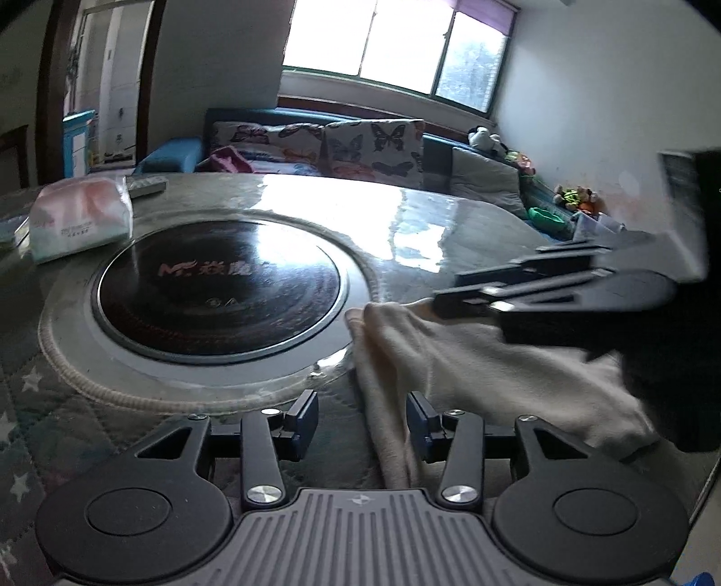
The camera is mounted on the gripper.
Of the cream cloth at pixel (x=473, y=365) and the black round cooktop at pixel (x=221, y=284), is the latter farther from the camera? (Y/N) Y
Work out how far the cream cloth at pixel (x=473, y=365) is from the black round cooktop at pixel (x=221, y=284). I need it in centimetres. It's about 20.8 centimetres.
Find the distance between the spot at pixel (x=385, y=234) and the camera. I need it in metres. About 0.417 metres.
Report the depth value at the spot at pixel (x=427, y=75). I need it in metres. Somewhere near 2.374 metres.
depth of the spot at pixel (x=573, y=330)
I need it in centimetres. Around 12.1 centimetres.
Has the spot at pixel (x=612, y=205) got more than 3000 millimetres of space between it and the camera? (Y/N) N
